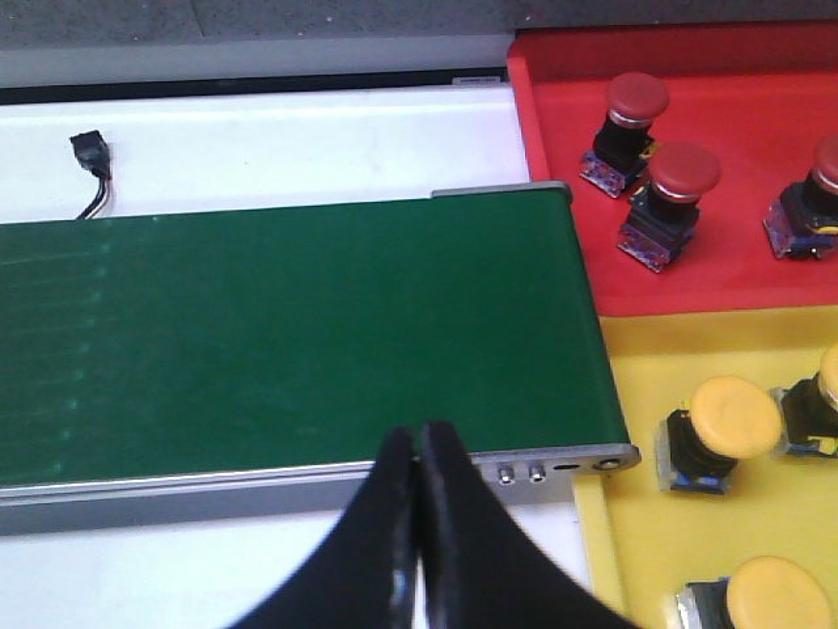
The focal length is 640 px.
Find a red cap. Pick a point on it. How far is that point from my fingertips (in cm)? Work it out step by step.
Where the fingertips would meet: pixel (431, 476), depth ≈ 11.7 cm
Red cap: pixel (638, 97), depth ≈ 38.7 cm
Ahead = object depth − fingertip depth = 38.7 − 11.7 = 27.0 cm
Right of the fingertips ≈ 13.0 cm
Down from the fingertips ≈ -15.2 cm
Straight-line distance = √(ahead² + right² + down²) = √(27.0² + 13.0² + (-15.2)²) = 33.6 cm
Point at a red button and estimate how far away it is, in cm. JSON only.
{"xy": [828, 147], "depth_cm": 36.2}
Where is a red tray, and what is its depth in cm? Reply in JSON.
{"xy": [752, 85], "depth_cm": 49.8}
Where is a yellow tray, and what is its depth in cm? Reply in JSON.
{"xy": [652, 540], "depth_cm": 32.5}
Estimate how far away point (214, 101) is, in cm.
50.7
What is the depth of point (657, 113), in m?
0.386
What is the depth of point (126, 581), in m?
0.324
